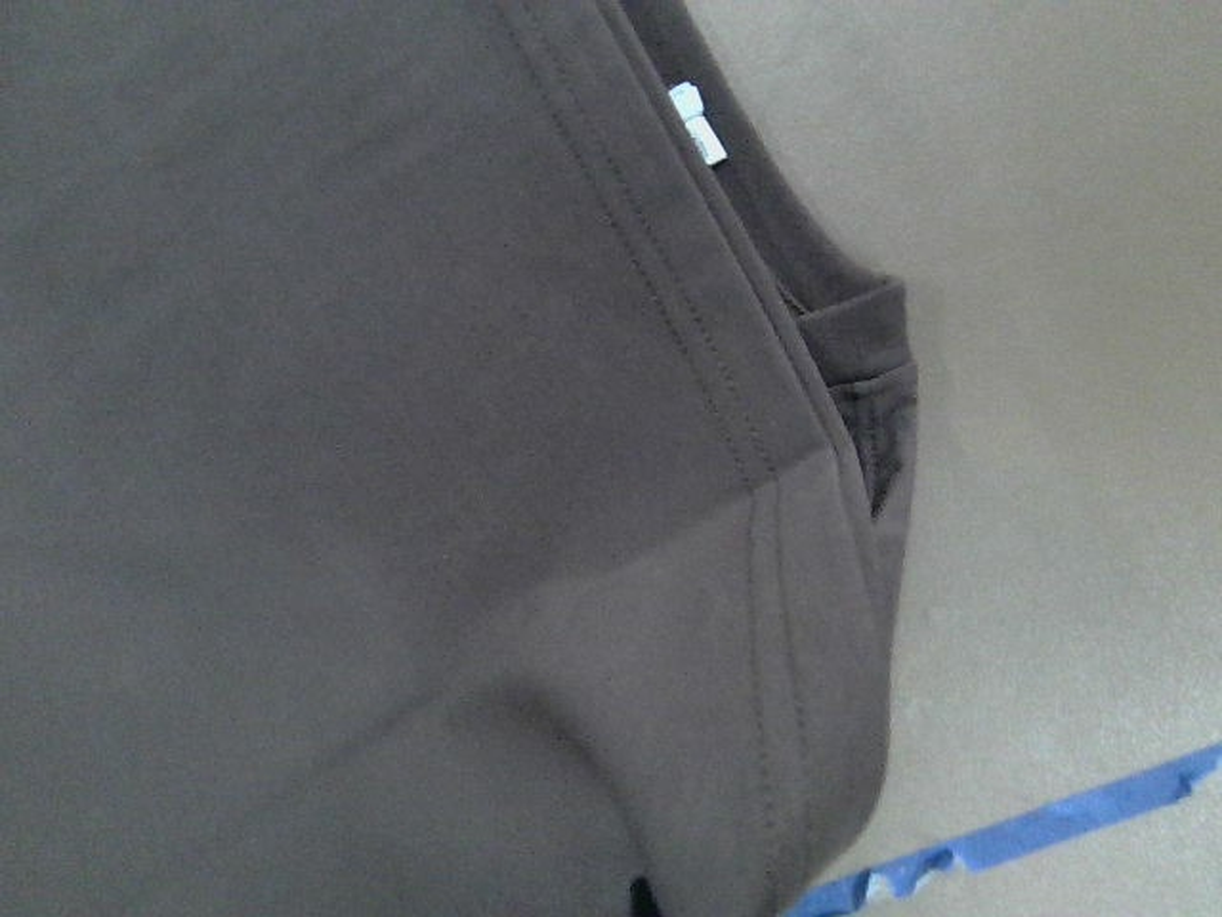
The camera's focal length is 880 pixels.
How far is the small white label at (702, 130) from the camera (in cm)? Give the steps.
Actual size ≈ 2.0 cm
Endpoints: (679, 84), (718, 161)
Size in pixels = √((718 - 679)² + (161 - 84)²) = 86 px
Distance from the camera = focal length · actual size / size in pixels = 880 · 2.0 / 86 = 20.5 cm
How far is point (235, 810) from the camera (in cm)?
23.2
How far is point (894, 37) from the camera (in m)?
0.199
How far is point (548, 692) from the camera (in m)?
0.194
